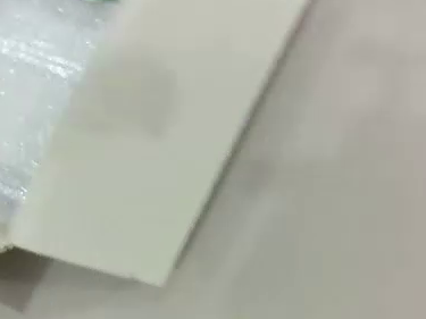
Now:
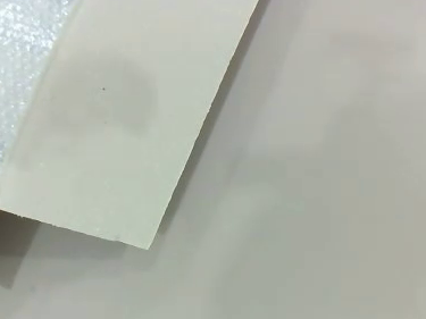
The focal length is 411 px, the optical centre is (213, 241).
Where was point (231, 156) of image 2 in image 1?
[247, 195]
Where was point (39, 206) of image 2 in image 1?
[57, 243]
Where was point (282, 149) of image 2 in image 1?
[297, 190]
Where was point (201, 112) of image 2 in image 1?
[220, 154]
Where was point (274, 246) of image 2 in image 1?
[285, 285]
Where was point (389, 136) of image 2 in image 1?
[403, 179]
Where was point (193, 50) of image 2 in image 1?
[214, 92]
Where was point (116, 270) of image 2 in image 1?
[130, 302]
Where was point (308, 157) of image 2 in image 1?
[323, 198]
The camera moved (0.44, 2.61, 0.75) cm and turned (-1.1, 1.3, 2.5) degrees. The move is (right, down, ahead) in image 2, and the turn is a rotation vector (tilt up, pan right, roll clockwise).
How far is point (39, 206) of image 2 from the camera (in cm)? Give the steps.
In image 1: (57, 243)
Lens distortion: too large to triangulate
Estimated depth ≈ 26.7 cm
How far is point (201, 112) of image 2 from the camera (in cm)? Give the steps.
In image 1: (220, 154)
Lens distortion: too large to triangulate
Estimated depth ≈ 31.0 cm
